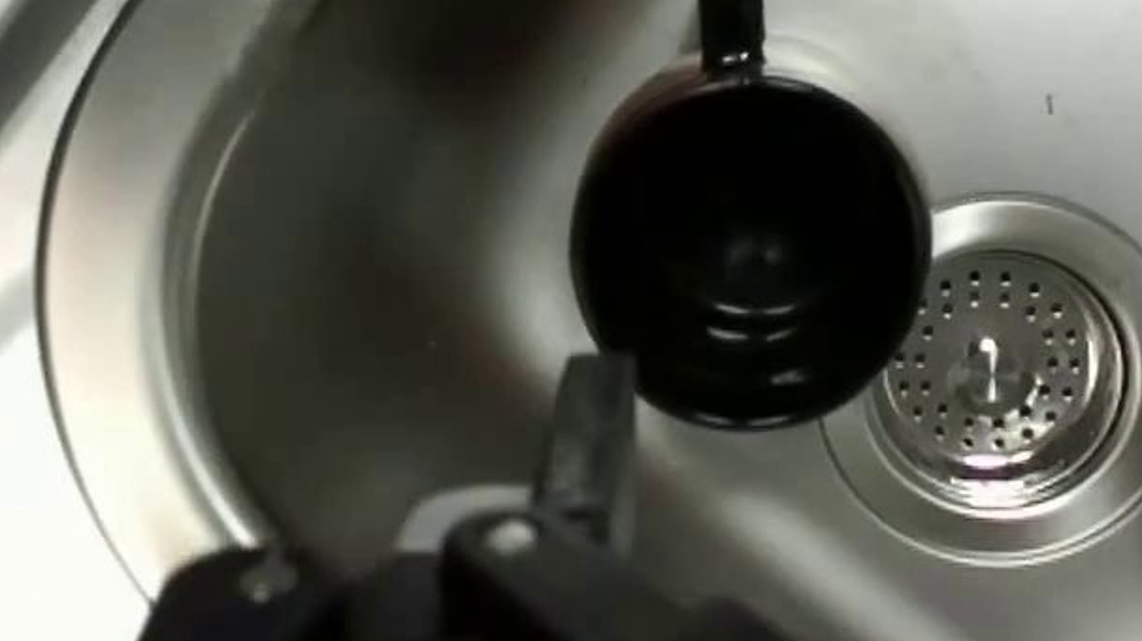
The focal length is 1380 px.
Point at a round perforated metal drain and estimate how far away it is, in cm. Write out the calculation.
Position in the image: (995, 400)
Edges: (956, 490), (1059, 266)
Size in pixels = sqrt((1059 - 956)**2 + (490 - 266)**2) = 247 px
Actual size ~ 7.5 cm
Depth = focal length * actual size / size in pixels = 1380 * 7.5 / 247 = 41.9 cm
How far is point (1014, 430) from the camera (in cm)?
42.2
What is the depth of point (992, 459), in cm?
42.3
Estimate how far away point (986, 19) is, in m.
0.411
